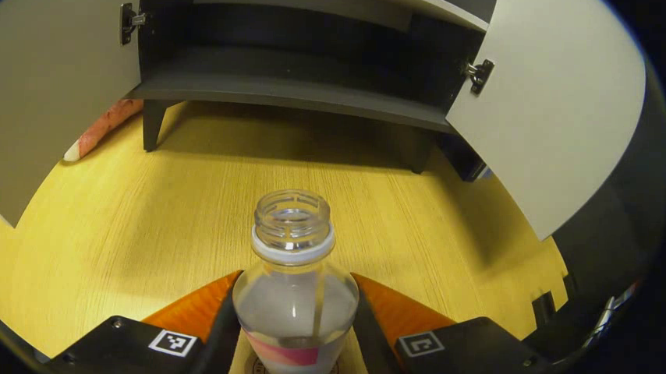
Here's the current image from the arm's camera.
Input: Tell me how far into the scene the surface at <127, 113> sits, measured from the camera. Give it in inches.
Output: Around 12.2 inches
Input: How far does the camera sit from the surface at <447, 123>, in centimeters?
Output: Around 30.8 centimeters
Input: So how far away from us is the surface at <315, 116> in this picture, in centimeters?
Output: Around 45.1 centimeters
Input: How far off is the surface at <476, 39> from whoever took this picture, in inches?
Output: Around 9.6 inches
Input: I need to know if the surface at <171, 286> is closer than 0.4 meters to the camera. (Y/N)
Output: Y
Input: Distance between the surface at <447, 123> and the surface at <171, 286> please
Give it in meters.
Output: Around 0.389 meters
